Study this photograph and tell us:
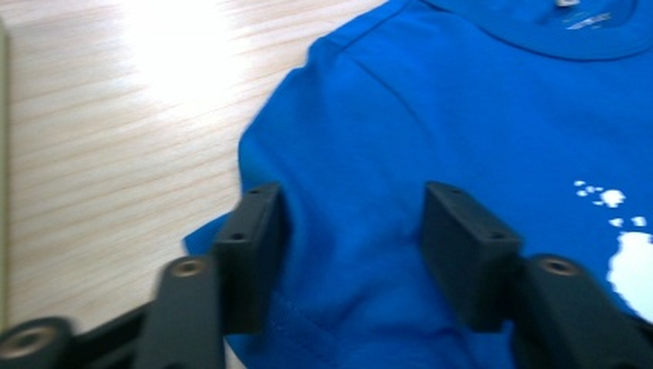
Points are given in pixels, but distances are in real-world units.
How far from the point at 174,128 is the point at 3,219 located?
0.201 ft

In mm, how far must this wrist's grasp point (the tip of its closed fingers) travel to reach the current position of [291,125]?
35

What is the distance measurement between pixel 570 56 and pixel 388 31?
0.083 m

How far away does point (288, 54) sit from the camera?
0.503 feet

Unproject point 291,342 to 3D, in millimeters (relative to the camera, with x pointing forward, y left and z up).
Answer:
(80, 8, -38)

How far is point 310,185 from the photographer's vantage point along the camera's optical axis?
102 millimetres

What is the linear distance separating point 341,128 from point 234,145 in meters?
0.042

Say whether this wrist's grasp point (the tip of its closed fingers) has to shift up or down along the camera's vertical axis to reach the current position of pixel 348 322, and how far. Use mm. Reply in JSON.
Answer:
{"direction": "down", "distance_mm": 27}

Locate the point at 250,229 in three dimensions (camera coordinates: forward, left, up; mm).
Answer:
(72, 16, -10)

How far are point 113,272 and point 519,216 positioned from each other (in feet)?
0.435

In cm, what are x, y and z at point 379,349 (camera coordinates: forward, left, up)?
(8.0, -1.3, -4.0)

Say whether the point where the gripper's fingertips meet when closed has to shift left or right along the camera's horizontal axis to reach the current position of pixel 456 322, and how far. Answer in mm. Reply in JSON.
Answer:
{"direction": "right", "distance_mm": 23}

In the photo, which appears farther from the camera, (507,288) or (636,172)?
(636,172)

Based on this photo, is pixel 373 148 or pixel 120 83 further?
pixel 120 83

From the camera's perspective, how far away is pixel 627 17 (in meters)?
0.166

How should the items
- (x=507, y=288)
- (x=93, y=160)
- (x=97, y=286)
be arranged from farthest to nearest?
1. (x=93, y=160)
2. (x=97, y=286)
3. (x=507, y=288)

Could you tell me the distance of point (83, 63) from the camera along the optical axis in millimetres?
148

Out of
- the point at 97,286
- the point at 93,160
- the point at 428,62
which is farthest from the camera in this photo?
the point at 428,62

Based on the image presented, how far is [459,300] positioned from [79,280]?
110 mm

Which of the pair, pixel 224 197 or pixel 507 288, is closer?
pixel 507 288

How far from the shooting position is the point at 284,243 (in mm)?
92

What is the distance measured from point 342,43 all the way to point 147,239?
0.375ft

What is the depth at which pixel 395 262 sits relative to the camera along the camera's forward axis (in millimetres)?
91

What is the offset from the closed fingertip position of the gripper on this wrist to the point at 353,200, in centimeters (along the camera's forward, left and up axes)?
(-1.4, 0.2, 0.3)

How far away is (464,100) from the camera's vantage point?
0.138m

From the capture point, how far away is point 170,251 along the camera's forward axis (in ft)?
0.351

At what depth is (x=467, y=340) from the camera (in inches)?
3.16
